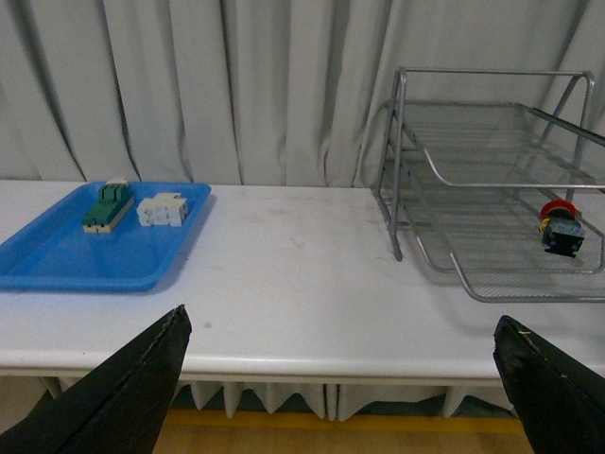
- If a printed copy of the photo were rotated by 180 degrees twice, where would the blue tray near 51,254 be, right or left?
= left
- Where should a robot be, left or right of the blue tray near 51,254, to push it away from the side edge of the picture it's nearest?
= left
